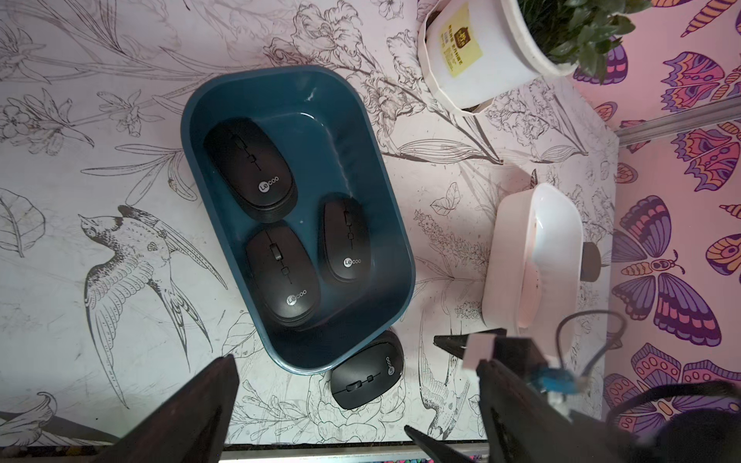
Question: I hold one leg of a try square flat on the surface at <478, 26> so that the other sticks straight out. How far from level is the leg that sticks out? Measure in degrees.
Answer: 7°.

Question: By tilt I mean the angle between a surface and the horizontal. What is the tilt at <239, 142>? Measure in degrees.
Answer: 17°.

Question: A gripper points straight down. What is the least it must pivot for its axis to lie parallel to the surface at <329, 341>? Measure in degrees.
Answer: 6°.

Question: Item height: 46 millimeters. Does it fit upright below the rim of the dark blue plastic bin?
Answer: Yes.

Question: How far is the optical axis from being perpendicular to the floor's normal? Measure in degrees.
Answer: 60°.

